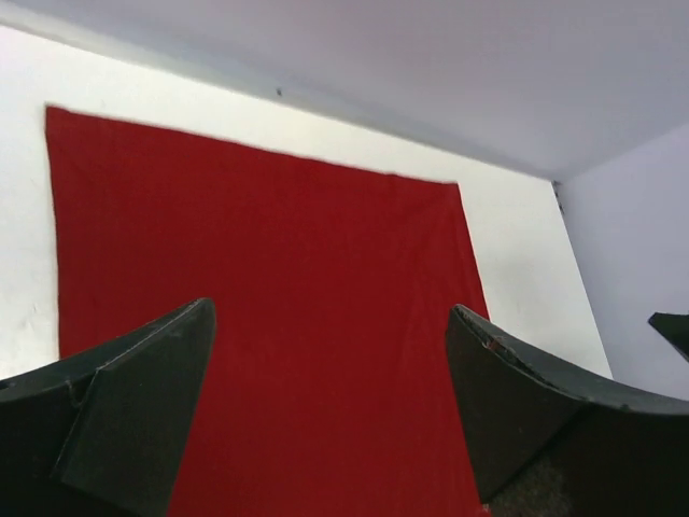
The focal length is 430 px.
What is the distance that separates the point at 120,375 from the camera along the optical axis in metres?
0.088

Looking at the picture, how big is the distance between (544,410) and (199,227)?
351 mm

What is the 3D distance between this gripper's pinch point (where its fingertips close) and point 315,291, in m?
0.283

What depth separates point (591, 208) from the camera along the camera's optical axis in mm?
856

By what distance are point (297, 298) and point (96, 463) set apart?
33.6 cm

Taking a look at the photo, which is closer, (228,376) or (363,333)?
(228,376)

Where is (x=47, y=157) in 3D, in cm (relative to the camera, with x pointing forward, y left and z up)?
(32.6, 22.9, 8.2)

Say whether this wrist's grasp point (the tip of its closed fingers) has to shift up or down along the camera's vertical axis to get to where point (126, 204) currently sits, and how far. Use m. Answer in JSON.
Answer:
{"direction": "up", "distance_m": 0.066}

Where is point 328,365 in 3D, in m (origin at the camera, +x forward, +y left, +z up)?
(0.413, 0.013, -0.100)

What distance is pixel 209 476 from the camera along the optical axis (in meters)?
0.322

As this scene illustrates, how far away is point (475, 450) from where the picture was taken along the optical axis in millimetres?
113

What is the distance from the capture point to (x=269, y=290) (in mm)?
402

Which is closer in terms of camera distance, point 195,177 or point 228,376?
point 228,376

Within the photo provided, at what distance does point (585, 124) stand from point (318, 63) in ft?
1.531

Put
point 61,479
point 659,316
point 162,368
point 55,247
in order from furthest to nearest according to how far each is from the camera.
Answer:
point 659,316 → point 55,247 → point 162,368 → point 61,479

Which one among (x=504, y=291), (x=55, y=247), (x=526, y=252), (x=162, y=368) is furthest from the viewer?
(x=526, y=252)

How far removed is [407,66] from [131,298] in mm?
396

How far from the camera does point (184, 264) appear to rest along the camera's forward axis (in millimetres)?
362

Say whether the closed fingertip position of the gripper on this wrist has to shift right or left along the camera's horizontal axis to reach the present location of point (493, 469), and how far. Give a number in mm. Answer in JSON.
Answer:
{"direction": "right", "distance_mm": 41}

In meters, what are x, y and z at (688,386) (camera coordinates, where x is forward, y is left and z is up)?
(0.707, -0.585, -0.207)

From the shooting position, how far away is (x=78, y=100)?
35.3cm

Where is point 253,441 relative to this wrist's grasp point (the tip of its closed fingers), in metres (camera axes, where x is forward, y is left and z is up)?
(0.200, 0.069, -0.130)

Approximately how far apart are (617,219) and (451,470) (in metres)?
0.628

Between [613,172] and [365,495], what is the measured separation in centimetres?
77.9

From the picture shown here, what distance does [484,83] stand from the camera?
1.804 ft

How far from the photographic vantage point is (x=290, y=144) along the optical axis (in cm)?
47.5

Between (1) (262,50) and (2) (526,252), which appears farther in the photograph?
(2) (526,252)
